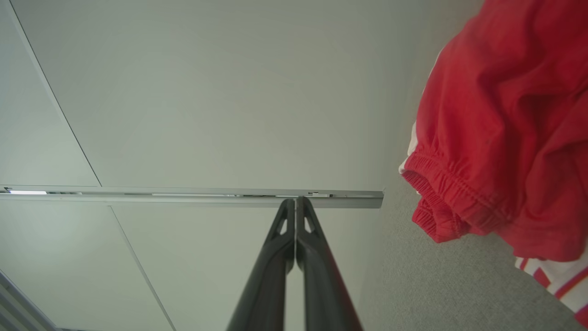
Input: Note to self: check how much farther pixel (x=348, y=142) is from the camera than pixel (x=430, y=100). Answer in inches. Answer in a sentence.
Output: Subtracting the depth of pixel (x=430, y=100) from that of pixel (x=348, y=142) gives 20.3 inches.
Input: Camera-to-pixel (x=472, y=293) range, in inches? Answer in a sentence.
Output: From the viewpoint of this photo, pixel (x=472, y=293) is 7.9 inches away.
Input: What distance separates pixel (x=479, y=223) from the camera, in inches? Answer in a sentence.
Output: In this image, the depth of pixel (x=479, y=223) is roughly 5.1 inches.
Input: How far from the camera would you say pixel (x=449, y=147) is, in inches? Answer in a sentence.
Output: Pixel (x=449, y=147) appears at a camera distance of 5.5 inches.
